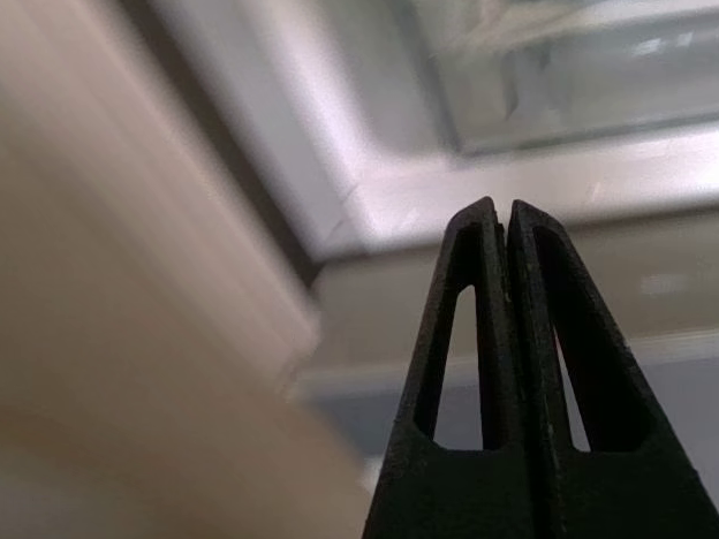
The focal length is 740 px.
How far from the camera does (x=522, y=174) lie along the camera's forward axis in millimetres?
323

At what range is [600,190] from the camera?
323mm

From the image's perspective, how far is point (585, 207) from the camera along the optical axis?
330 millimetres

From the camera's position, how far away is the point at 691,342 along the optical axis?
0.286 meters

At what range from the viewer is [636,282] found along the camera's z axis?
0.304 m
